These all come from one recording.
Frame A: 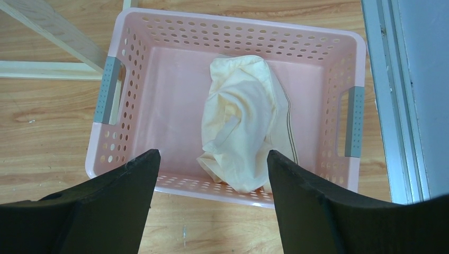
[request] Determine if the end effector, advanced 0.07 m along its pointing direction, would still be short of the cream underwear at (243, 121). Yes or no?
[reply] yes
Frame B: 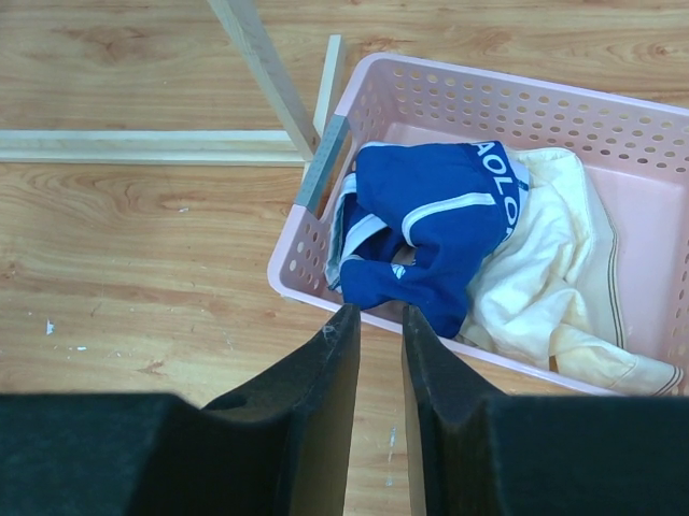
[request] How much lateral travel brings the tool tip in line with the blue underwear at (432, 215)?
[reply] right by 0.026 m
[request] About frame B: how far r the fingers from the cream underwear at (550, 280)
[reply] 0.216 m
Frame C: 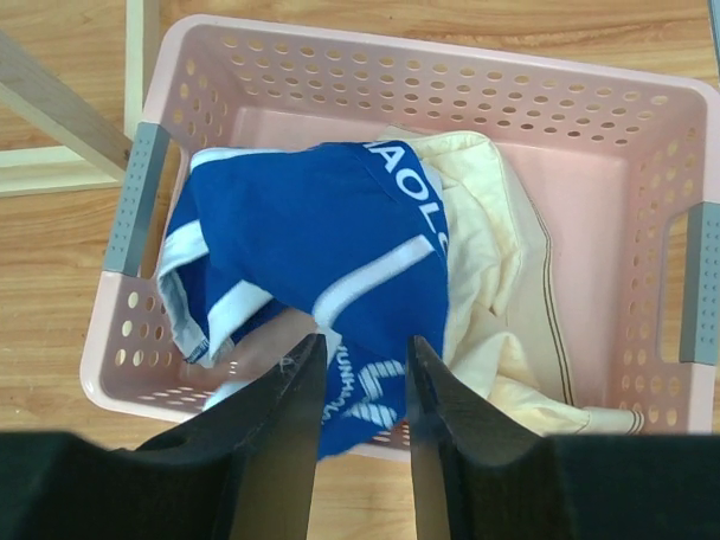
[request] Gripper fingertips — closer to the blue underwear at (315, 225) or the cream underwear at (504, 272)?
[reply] the blue underwear
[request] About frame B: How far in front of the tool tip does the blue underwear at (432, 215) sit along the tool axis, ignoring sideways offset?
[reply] 0.131 m
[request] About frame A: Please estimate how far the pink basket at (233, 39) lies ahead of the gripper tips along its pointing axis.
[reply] 0.204 m
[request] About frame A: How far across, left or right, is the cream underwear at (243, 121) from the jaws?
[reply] right by 0.029 m
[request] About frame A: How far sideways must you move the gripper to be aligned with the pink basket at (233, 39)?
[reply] right by 0.020 m
